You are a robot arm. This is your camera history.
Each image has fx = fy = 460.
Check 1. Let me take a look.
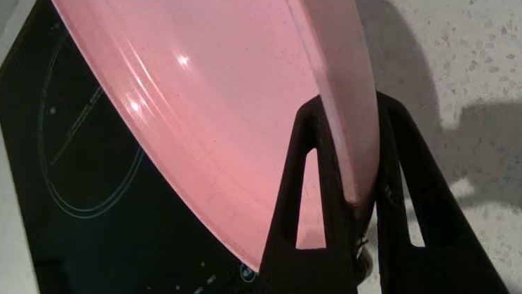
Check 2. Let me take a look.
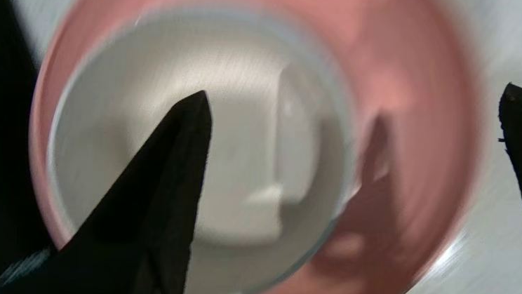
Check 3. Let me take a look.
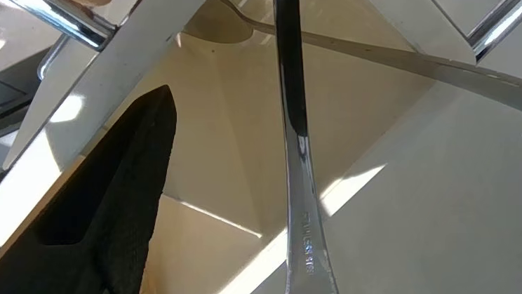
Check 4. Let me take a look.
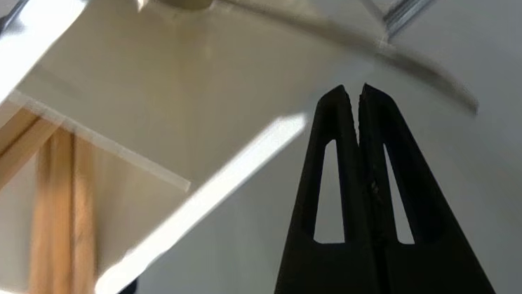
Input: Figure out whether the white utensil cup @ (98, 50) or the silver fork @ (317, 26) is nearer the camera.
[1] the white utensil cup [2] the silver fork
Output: 2
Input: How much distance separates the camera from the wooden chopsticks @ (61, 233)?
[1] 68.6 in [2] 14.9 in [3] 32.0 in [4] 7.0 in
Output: 4
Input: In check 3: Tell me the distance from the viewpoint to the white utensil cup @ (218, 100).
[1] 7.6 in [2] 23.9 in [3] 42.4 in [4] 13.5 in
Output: 1
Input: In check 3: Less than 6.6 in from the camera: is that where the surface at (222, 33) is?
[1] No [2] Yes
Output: 1
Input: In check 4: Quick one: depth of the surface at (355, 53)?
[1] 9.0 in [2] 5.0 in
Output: 2
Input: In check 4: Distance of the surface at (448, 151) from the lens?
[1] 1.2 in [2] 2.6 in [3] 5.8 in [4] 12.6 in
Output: 3
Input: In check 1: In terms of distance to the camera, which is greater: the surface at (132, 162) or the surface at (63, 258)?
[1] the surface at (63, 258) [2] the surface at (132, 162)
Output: 1
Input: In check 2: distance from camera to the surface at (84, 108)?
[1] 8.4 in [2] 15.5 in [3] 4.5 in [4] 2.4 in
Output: 1
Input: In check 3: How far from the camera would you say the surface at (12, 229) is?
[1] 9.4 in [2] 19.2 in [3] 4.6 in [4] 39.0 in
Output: 3
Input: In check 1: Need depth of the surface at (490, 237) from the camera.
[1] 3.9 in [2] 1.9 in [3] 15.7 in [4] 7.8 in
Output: 4
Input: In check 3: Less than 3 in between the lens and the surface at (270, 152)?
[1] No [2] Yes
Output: 1
